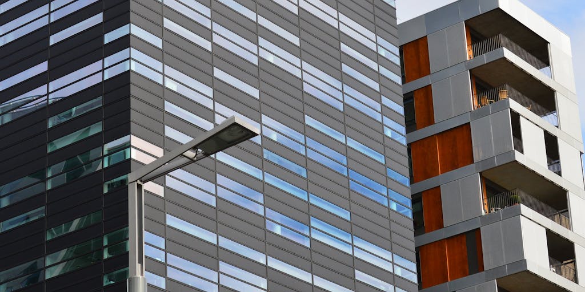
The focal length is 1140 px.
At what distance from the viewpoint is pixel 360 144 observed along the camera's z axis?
7088 centimetres

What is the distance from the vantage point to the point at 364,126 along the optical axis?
7181cm

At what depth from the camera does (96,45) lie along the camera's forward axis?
59.8 m

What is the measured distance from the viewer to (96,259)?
55.3 metres

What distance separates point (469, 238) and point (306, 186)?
14.0m

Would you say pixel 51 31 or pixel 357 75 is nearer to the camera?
pixel 51 31

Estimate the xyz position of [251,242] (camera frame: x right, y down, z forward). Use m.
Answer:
(-2.16, 5.10, 60.34)

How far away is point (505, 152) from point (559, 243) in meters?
8.06

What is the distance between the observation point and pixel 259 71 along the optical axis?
65.4 metres

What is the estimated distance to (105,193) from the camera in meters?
56.3

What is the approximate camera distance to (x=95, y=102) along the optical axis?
58625 millimetres

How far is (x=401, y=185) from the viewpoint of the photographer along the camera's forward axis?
7288cm

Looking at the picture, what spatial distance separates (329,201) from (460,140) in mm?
14029

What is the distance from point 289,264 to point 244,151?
6.64m

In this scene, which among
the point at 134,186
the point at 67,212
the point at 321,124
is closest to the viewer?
the point at 134,186

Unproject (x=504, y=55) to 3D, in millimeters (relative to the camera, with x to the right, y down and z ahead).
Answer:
(14131, -6083, 76062)

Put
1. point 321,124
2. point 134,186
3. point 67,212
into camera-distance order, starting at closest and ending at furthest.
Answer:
point 134,186 < point 67,212 < point 321,124

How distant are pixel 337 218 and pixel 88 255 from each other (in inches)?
664

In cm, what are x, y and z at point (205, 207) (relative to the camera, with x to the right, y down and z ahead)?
(-446, 319, 5866)

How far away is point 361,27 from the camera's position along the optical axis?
2958 inches

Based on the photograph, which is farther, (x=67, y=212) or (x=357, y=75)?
(x=357, y=75)

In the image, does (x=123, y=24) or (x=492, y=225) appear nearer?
(x=123, y=24)

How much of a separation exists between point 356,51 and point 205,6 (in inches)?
537
